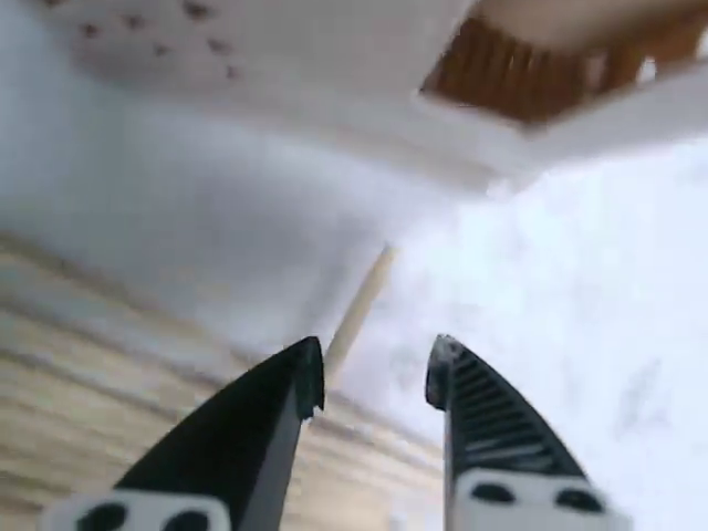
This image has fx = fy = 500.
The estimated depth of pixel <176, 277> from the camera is 14 cm.
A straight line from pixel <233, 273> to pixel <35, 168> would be 6 cm long.
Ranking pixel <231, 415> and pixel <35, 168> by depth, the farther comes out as pixel <35, 168>.
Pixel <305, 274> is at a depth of 15 cm.
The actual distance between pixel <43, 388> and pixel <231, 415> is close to 8 cm.
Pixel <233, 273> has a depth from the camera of 14 cm.
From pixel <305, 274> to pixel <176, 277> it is 4 cm.
